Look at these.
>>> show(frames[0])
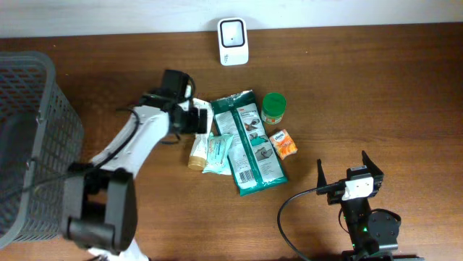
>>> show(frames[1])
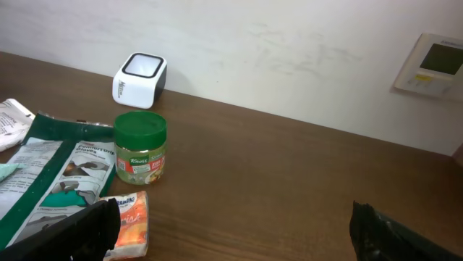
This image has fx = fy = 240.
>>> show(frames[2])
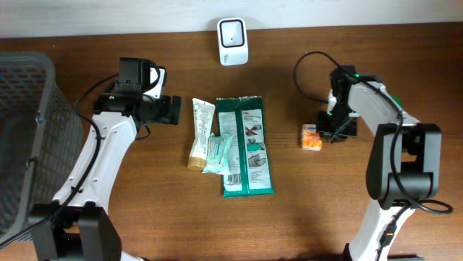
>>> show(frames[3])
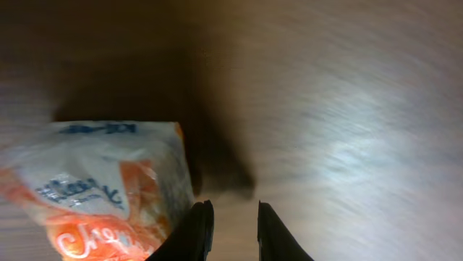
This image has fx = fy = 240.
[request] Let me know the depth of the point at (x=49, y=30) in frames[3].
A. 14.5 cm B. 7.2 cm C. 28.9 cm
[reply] B. 7.2 cm
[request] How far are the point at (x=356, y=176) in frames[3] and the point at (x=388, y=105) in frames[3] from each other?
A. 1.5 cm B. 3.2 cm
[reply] B. 3.2 cm
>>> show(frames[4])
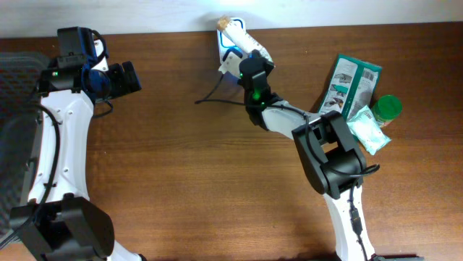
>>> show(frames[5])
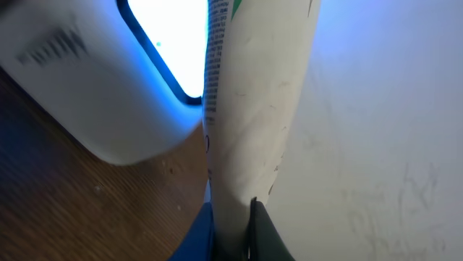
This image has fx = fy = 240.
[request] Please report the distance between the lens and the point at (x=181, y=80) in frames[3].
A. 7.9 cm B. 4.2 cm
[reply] A. 7.9 cm
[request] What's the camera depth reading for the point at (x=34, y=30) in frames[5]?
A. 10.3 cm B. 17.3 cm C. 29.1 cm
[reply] A. 10.3 cm
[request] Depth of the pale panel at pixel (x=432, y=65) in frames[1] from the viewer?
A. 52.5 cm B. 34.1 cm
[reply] A. 52.5 cm
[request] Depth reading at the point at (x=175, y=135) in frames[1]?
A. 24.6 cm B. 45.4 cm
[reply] B. 45.4 cm
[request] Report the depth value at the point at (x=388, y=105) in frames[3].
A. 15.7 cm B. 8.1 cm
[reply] B. 8.1 cm
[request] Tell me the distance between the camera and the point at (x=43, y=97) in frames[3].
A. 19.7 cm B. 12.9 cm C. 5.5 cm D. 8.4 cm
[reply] D. 8.4 cm
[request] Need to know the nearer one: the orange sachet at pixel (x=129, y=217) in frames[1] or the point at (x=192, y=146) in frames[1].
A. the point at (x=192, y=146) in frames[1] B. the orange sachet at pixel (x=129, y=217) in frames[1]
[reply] B. the orange sachet at pixel (x=129, y=217) in frames[1]
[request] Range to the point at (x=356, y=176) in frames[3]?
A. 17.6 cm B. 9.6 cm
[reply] B. 9.6 cm
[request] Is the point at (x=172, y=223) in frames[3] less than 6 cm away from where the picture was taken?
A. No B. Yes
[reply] A. No
